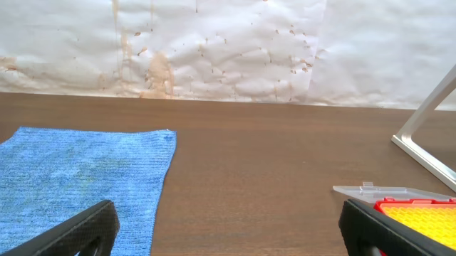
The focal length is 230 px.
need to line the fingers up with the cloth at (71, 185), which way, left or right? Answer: Left.
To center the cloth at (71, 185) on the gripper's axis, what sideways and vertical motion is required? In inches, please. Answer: 8.9 inches to the left, then 5.6 inches down.
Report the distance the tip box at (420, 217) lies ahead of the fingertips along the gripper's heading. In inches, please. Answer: Roughly 5.3 inches.
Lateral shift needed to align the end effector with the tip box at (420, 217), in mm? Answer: 218 millimeters to the right.
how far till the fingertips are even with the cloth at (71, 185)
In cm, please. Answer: Roughly 16.9 centimeters.
